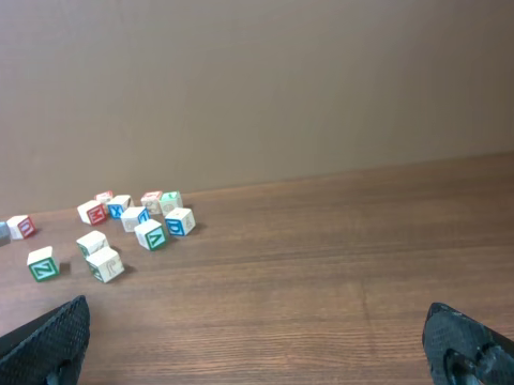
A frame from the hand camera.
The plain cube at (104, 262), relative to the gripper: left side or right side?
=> left
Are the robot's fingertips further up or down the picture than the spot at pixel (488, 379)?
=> up
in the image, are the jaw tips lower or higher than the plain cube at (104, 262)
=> lower
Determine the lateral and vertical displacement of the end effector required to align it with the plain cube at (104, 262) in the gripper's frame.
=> left by 19.3 cm, down by 18.9 cm
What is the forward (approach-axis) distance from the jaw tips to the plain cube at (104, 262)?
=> 28.4 cm
